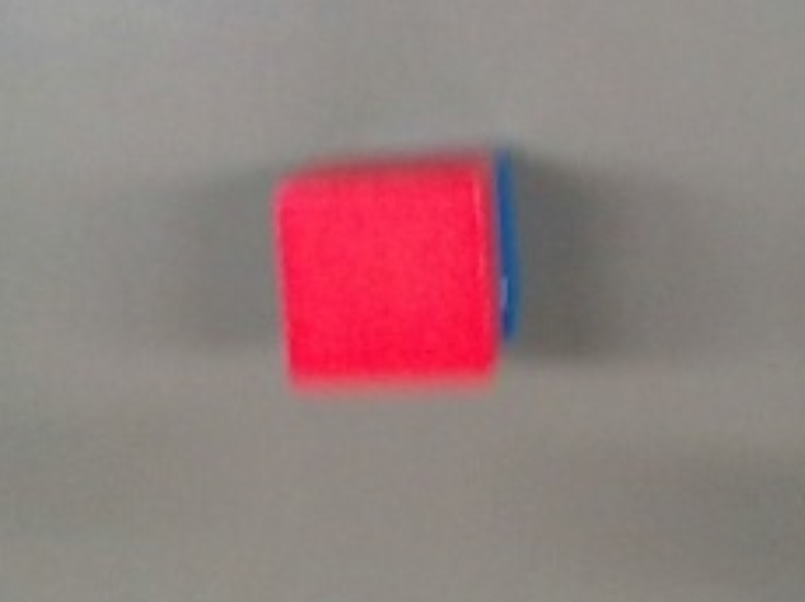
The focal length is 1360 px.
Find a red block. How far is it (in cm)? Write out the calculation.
Position in the image: (390, 274)
Endpoints: (281, 280), (498, 267)
Size in pixels = √((498 - 281)² + (280 - 267)²) = 217 px
True size ≈ 5.1 cm
Depth = focal length × true size / size in pixels = 1360 × 5.1 / 217 = 32.0 cm
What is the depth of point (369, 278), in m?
0.32
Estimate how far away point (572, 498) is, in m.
0.42
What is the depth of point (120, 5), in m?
0.41
